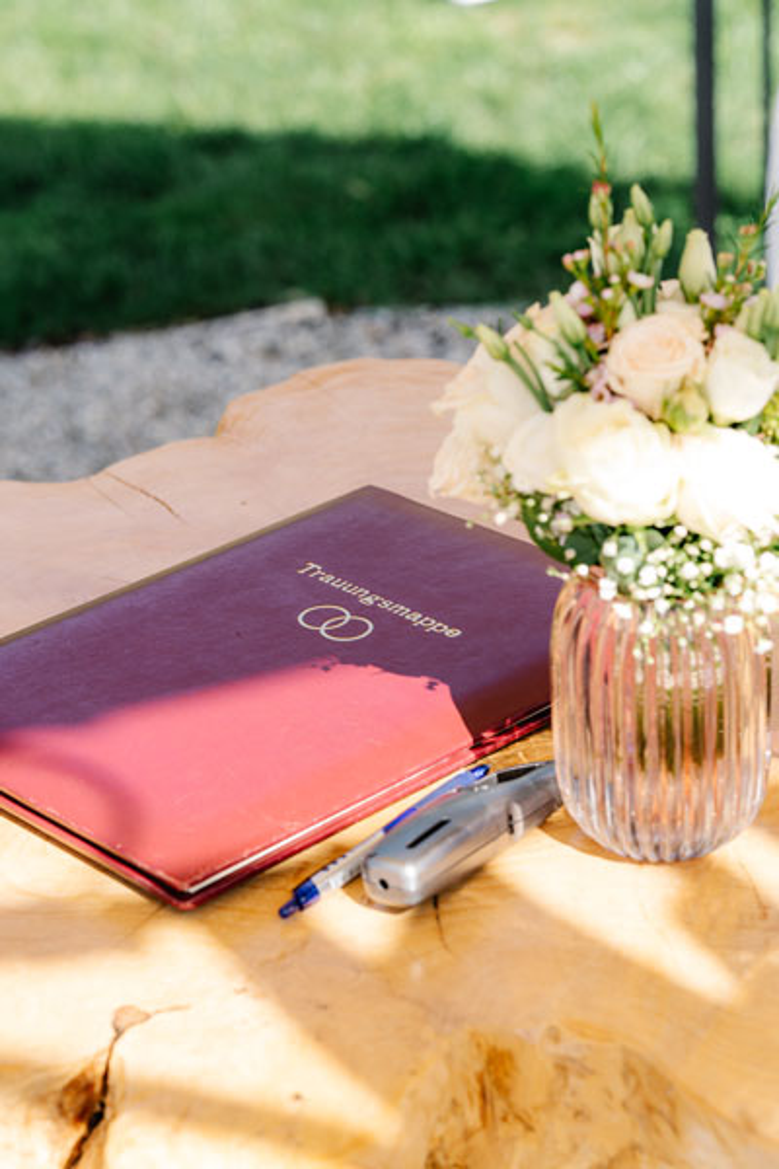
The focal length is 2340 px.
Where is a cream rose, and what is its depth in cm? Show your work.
Location: (598, 460)
Opposite edges: (513, 437), (676, 484)
Apparent span = √((676 - 513)² + (484 - 437)²) = 170 px
Physical span ≈ 6.7 cm
Depth = focal length × physical span / apparent span = 2340 × 6.7 / 170 = 92.2 cm
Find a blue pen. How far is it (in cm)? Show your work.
Location: (365, 848)
Opposite edges: (279, 914), (485, 764)
Apparent span = √((485 - 279)² + (914 - 764)²) = 255 px
Physical span ≈ 11.3 cm
Depth = focal length × physical span / apparent span = 2340 × 11.3 / 255 = 103.7 cm
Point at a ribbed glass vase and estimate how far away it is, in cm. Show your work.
Location: (659, 721)
Opposite edges: (591, 577), (692, 856)
Apparent span = √((692 - 591)² + (856 - 577)²) = 297 px
Physical span ≈ 12.7 cm
Depth = focal length × physical span / apparent span = 2340 × 12.7 / 297 = 100.1 cm
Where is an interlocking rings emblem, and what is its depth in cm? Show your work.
Location: (335, 622)
Opposite edges: (298, 614), (372, 630)
Apparent span = √((372 - 298)² + (630 - 614)²) = 76 px
Physical span ≈ 3.8 cm
Depth = focal length × physical span / apparent span = 2340 × 3.8 / 76 = 117.0 cm
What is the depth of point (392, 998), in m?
0.99
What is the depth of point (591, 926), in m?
1.02
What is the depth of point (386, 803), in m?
1.08
